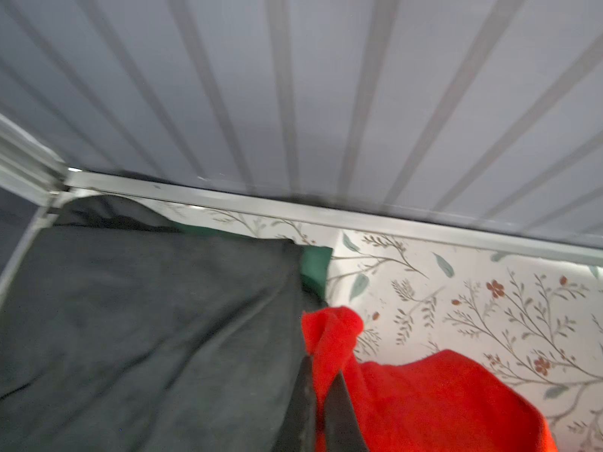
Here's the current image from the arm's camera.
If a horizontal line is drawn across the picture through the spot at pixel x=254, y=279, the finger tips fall below it.
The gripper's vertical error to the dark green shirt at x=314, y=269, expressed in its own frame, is 5.6 cm down.
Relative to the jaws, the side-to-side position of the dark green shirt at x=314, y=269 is 0.1 cm to the left.
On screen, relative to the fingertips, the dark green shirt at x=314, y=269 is higher.
